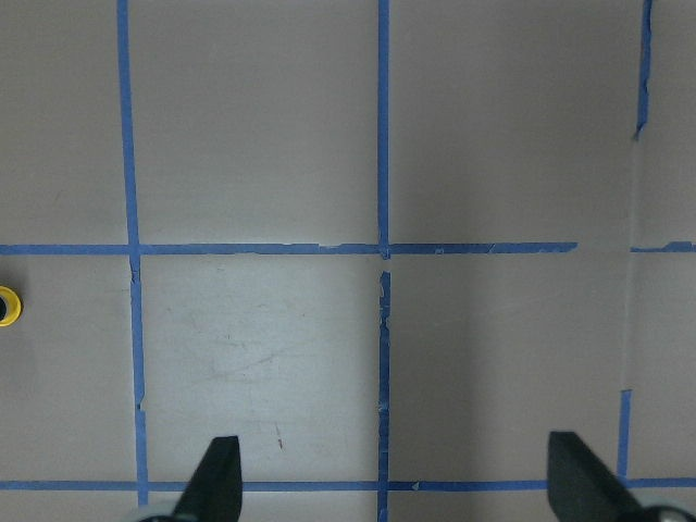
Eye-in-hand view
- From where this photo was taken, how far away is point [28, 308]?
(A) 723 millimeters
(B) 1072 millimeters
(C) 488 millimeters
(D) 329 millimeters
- C
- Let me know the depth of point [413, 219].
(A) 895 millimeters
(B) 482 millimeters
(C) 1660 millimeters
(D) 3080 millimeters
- B
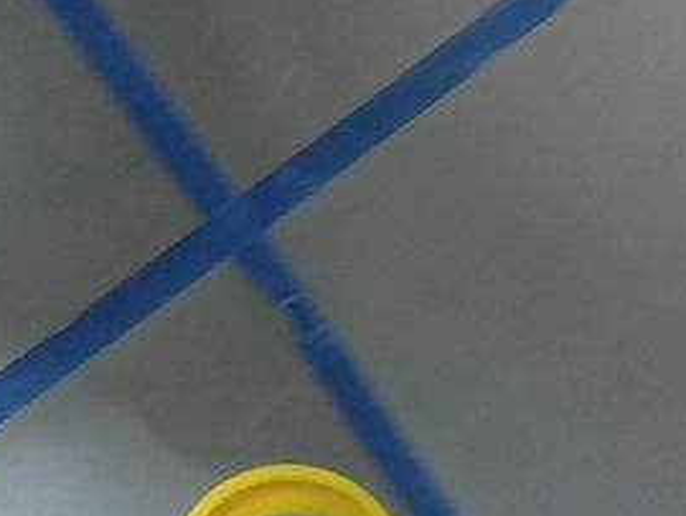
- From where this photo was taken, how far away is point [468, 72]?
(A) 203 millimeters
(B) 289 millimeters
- B
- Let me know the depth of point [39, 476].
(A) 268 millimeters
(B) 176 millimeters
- A
